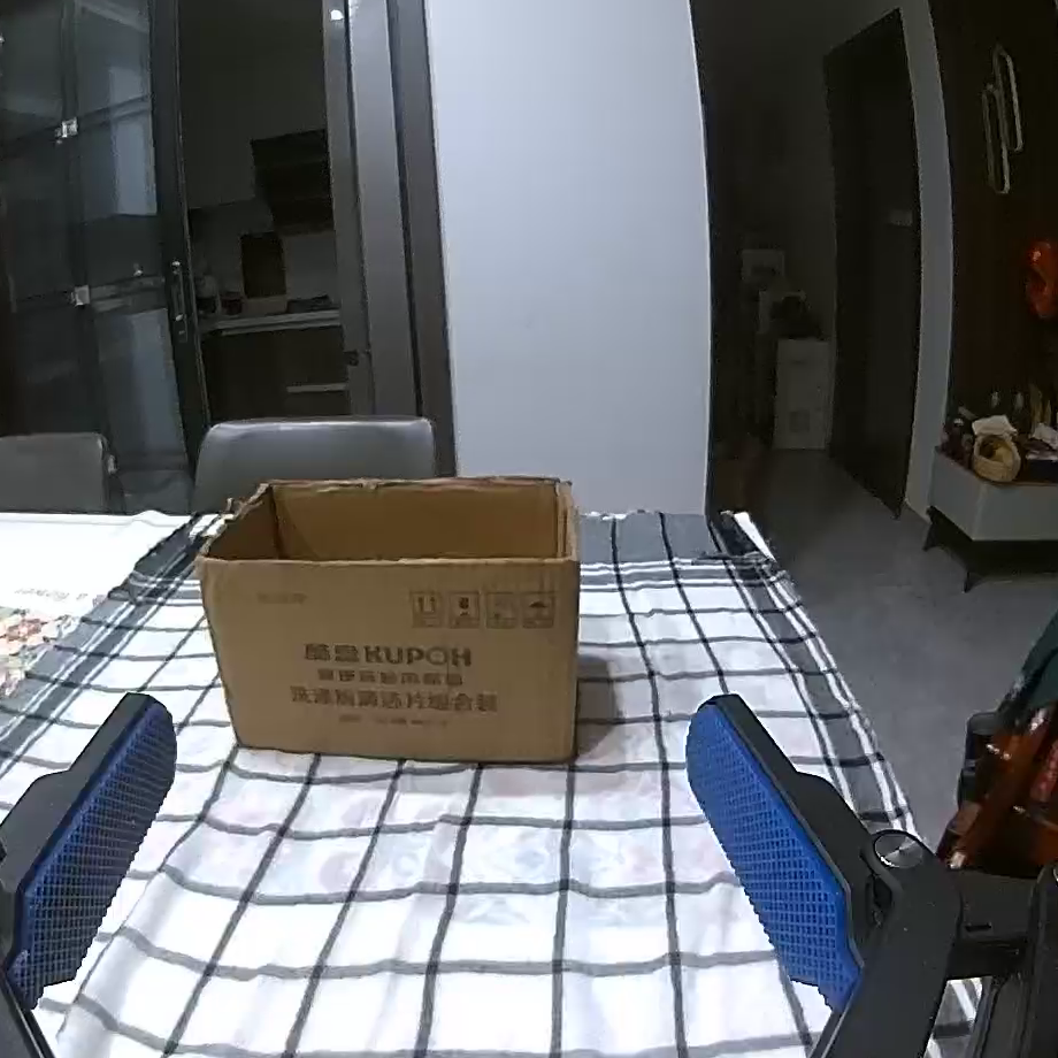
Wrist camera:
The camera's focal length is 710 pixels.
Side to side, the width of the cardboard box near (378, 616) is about 227 mm.
